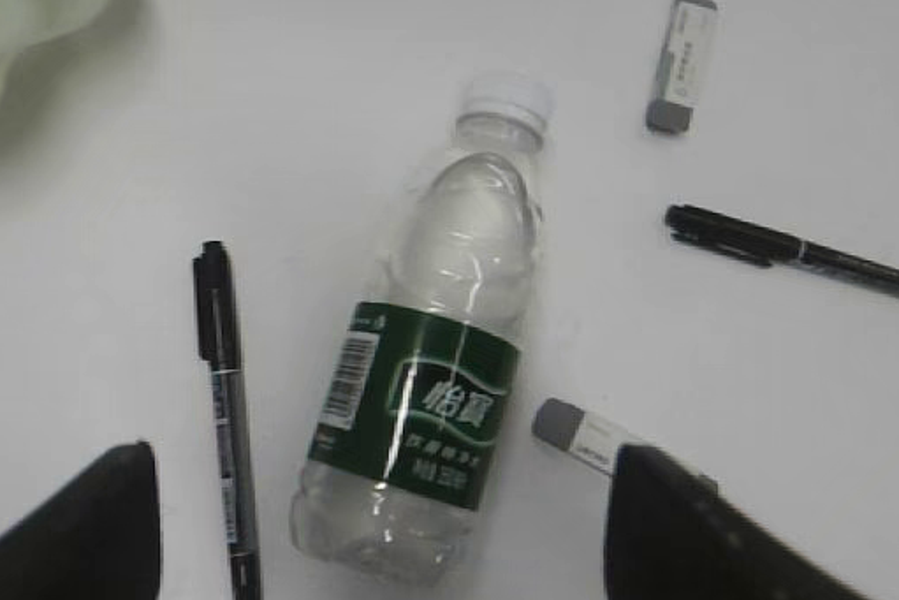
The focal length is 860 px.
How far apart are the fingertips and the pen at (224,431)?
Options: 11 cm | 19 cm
19 cm
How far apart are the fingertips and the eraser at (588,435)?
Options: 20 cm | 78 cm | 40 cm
20 cm
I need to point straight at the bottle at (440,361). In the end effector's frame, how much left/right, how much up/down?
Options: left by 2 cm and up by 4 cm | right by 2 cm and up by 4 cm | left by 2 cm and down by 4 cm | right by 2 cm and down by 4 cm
right by 2 cm and down by 4 cm
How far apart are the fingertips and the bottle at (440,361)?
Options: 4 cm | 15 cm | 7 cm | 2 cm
15 cm
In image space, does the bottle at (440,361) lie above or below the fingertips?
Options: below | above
above
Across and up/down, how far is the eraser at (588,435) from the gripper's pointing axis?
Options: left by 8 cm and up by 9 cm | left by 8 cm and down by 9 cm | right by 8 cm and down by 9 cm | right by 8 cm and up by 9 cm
right by 8 cm and down by 9 cm
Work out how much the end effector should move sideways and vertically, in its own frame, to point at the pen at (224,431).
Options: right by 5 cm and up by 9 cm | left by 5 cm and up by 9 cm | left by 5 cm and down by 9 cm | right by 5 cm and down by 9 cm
left by 5 cm and down by 9 cm
